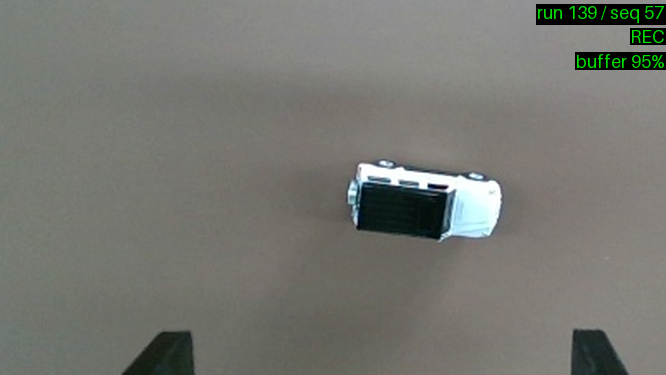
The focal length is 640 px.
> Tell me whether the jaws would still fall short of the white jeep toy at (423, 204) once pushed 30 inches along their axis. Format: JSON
{"answer": false}
